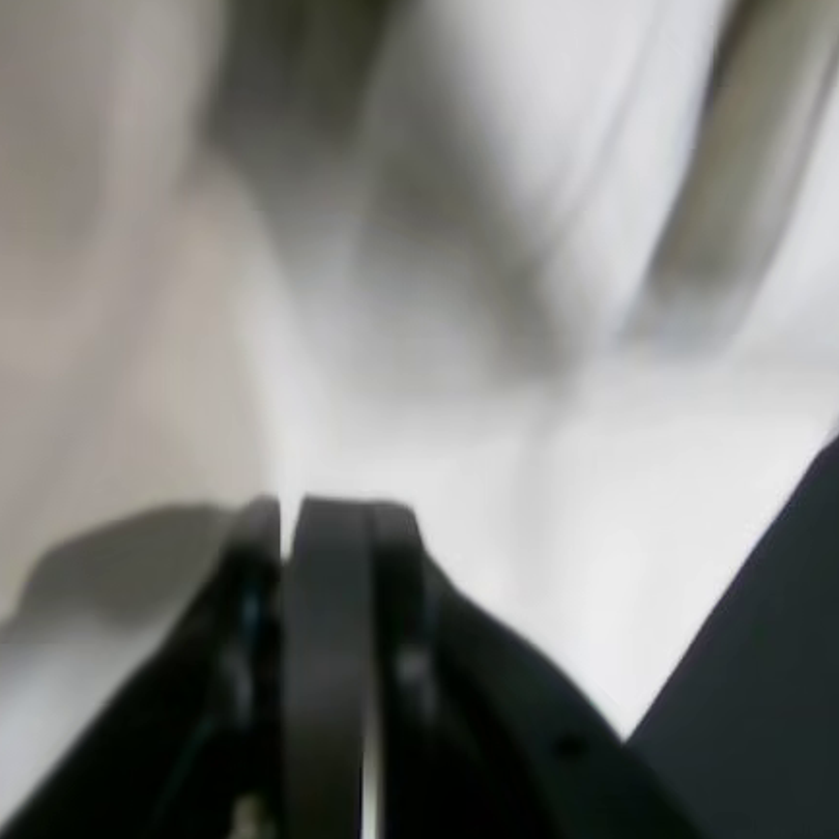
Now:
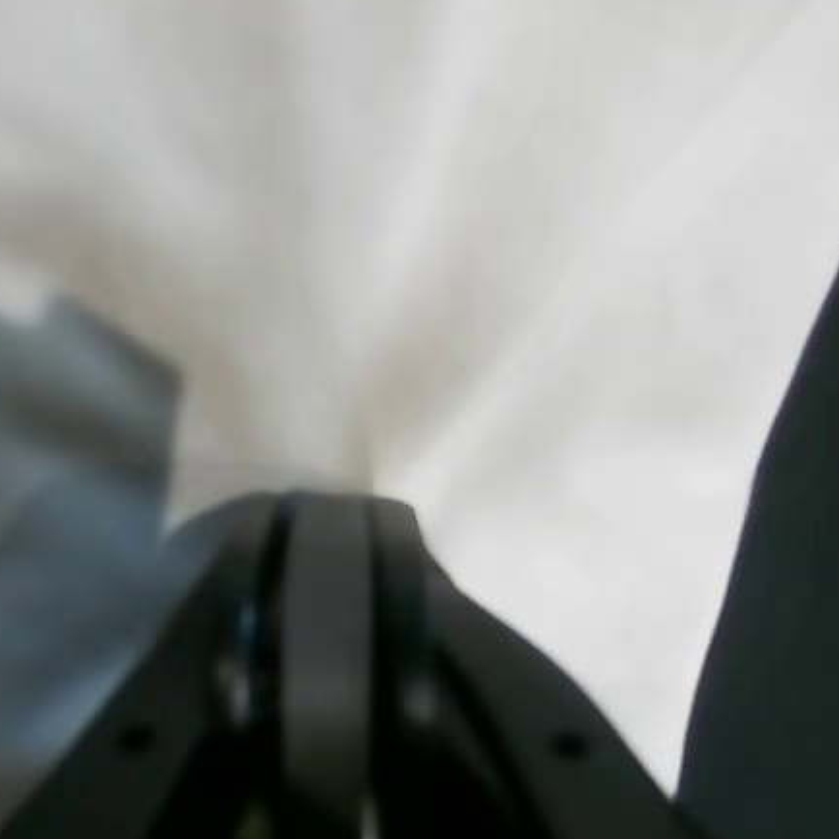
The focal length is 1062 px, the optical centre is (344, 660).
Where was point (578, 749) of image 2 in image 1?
on the gripper
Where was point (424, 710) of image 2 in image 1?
on the gripper
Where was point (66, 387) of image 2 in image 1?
hidden
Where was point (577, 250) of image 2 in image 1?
hidden
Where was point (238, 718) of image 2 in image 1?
on the gripper
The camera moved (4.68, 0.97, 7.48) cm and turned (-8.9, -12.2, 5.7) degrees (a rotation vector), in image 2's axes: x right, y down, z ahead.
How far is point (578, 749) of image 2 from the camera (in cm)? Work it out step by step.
In image 1: it moves with the camera, so can't triangulate
Depth ≈ 8.1 cm
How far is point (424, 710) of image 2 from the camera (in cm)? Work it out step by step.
In image 1: it moves with the camera, so can't triangulate
Depth ≈ 8.9 cm
